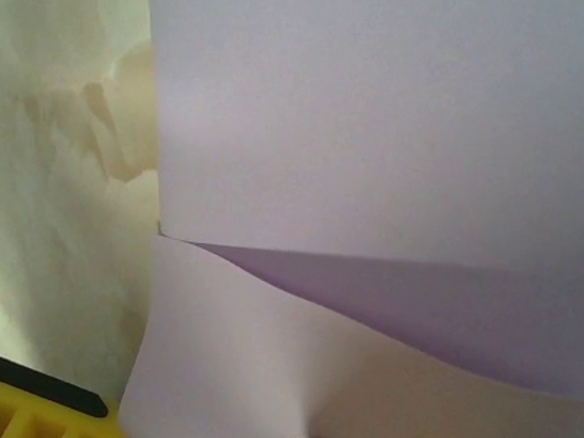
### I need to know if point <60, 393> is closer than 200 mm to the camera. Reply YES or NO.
YES

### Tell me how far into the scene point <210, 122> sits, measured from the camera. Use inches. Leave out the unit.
3.9

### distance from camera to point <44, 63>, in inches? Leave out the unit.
5.6

